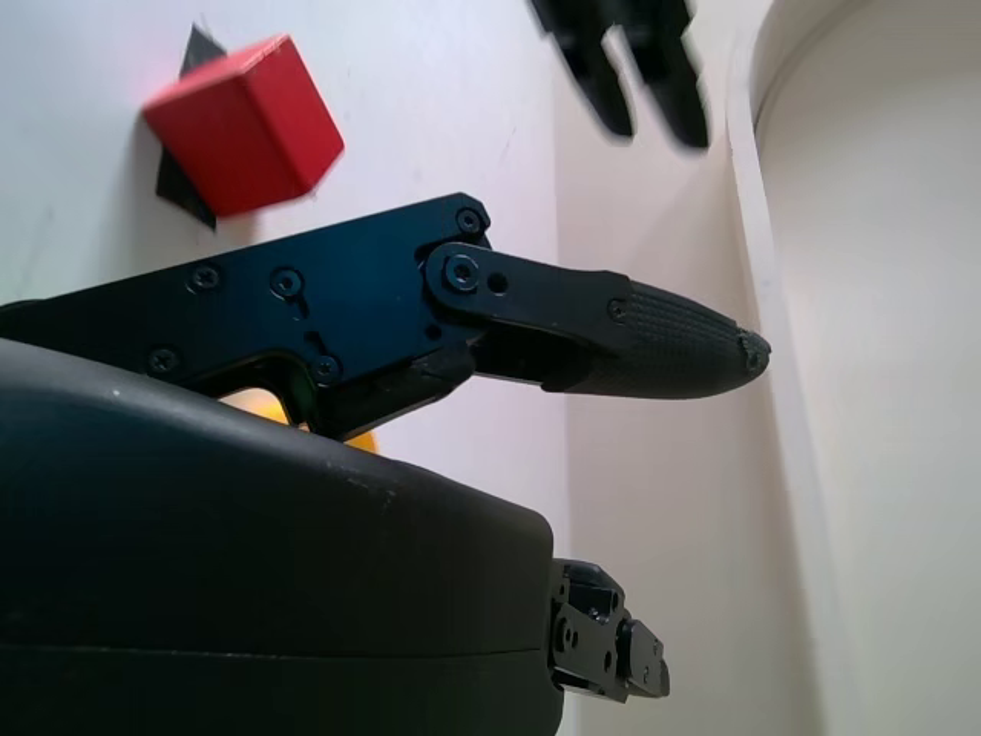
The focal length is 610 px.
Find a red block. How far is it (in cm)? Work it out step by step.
Location: (247, 123)
Edge pixels: (182, 166), (319, 96)
Span in the image = √((319 − 182)² + (166 − 96)²) = 154 px
Physical span ≈ 5.8 cm
Depth = focal length × physical span ÷ span in the image = 610 × 5.8 ÷ 154 = 23.0 cm
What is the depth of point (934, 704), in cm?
62.3
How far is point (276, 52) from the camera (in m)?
0.213
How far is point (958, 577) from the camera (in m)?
0.643
